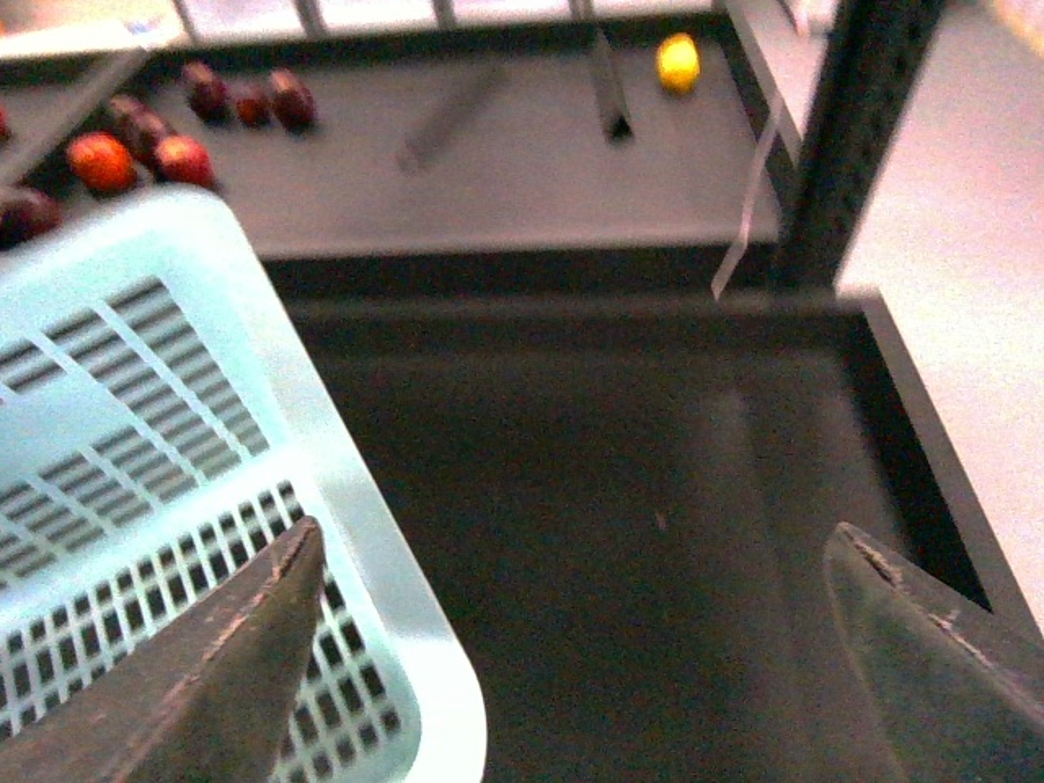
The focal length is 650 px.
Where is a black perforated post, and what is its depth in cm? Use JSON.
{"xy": [878, 44], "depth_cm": 50.9}
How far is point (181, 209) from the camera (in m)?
0.29
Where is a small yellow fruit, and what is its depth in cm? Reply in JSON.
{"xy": [676, 56], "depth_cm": 113.1}
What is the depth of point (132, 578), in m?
0.40
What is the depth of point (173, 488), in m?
0.40
